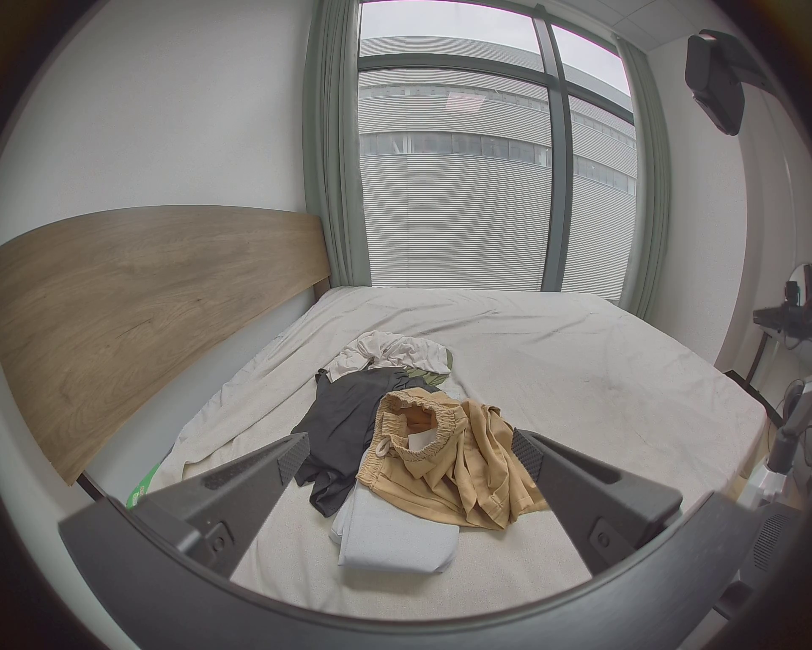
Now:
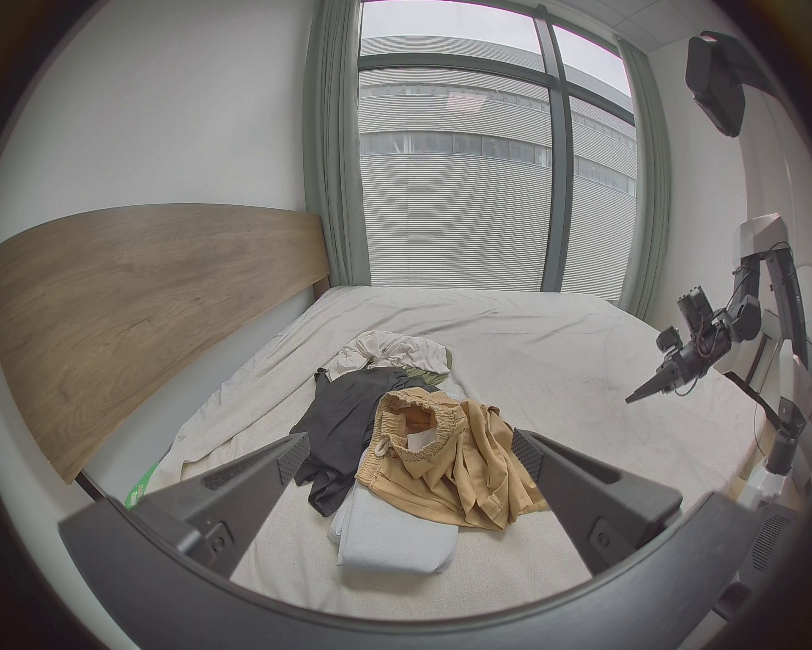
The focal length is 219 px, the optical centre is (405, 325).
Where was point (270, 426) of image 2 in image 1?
[270, 427]
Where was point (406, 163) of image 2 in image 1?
[406, 164]
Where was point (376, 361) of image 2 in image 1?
[377, 361]
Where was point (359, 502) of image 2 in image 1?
[360, 502]
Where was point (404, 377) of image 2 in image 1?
[405, 378]
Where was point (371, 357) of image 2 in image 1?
[371, 357]
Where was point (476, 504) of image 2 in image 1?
[477, 504]
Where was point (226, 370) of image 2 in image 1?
[227, 371]
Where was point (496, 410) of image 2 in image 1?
[497, 410]
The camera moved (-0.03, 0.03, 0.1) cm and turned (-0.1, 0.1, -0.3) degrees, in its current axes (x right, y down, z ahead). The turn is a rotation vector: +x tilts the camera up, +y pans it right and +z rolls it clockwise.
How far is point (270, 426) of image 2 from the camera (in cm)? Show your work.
In image 1: (270, 427)
Lens distortion: too large to triangulate
Depth by eye ≈ 38.3 cm
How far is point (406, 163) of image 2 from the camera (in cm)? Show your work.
In image 1: (406, 164)
Lens distortion: too large to triangulate
Depth by eye ≈ 123.6 cm
